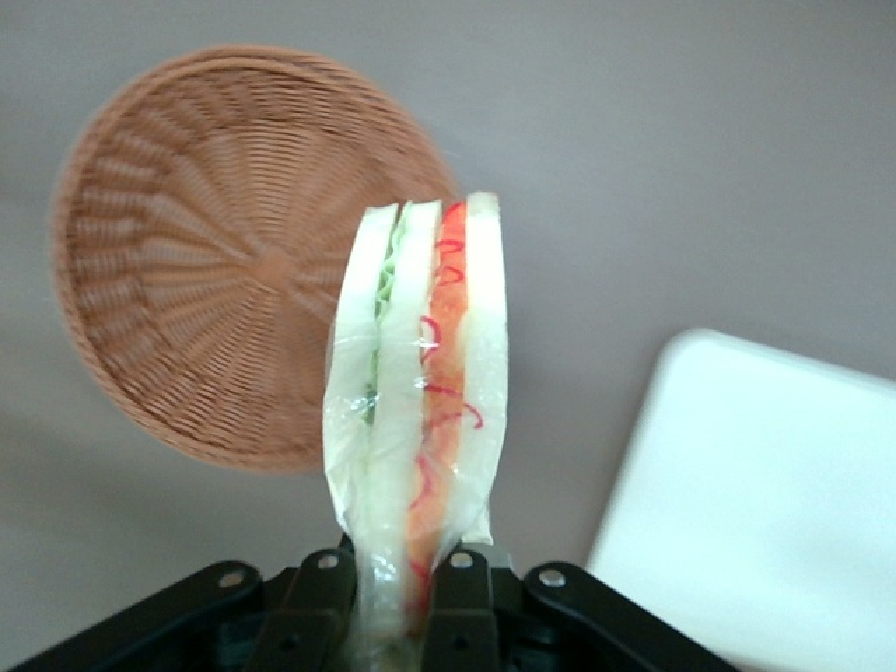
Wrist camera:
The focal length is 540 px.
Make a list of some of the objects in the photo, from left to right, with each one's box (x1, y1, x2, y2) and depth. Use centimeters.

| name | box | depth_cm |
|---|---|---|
| brown wicker basket | [53, 46, 455, 470] | 41.1 |
| white tray | [589, 330, 896, 672] | 45.8 |

